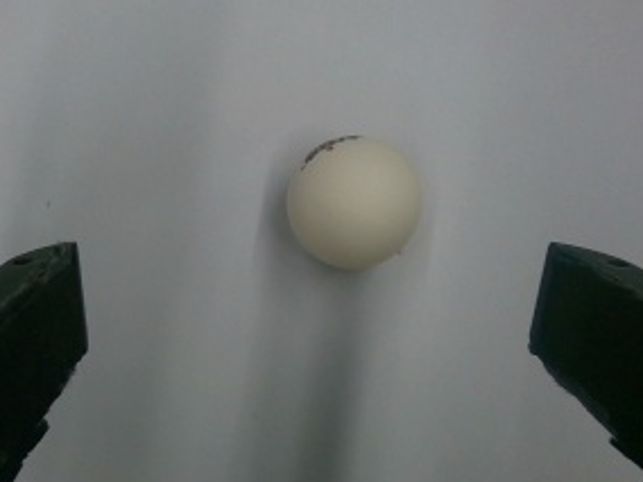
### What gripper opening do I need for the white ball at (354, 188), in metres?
0.036 metres.

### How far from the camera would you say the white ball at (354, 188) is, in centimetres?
13.3 centimetres.

